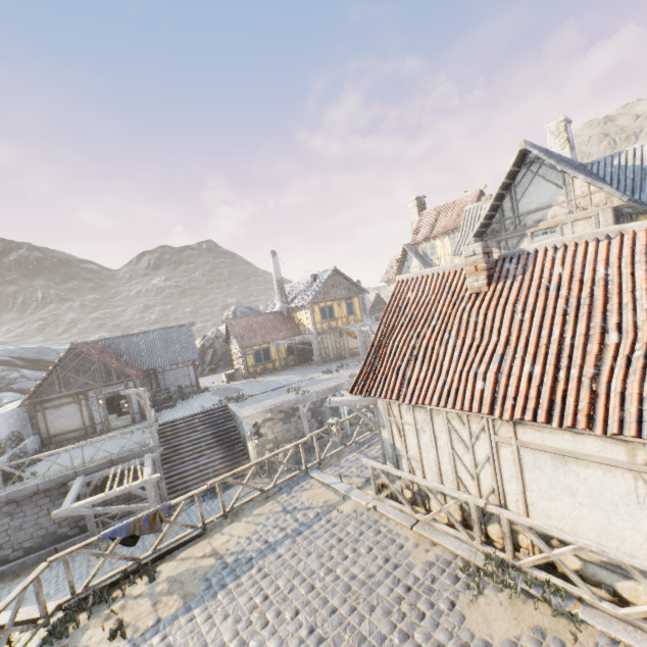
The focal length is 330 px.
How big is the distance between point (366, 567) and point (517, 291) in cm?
681

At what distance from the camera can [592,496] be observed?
17.1ft

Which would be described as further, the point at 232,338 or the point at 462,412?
the point at 232,338

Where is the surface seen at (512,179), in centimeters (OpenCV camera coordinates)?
(734, -559, 1264)

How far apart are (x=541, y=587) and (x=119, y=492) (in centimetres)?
1433

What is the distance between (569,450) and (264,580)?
6518mm

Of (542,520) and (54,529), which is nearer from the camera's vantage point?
(542,520)

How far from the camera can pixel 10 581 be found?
1347 cm

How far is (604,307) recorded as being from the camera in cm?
585

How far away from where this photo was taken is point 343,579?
6.67m

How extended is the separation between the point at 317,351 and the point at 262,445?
12925 mm

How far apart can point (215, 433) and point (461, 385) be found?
701 inches

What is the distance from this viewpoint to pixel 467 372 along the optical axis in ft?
23.0

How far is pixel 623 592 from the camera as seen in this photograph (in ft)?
16.8

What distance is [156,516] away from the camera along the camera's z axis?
829 cm

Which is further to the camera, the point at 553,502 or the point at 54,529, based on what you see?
the point at 54,529

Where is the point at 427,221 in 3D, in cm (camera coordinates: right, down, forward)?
(1012, -990, 3193)

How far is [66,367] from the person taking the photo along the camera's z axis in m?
20.0

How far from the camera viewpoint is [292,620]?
5.97m

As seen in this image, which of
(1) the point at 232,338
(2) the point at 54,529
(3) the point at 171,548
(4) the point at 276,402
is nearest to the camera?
(3) the point at 171,548

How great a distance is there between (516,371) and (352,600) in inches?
210

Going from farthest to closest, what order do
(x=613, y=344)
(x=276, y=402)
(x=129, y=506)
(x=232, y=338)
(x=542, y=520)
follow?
1. (x=232, y=338)
2. (x=276, y=402)
3. (x=129, y=506)
4. (x=542, y=520)
5. (x=613, y=344)

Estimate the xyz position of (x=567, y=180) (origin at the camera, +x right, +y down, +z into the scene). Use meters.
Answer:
(8.61, -5.04, 11.48)
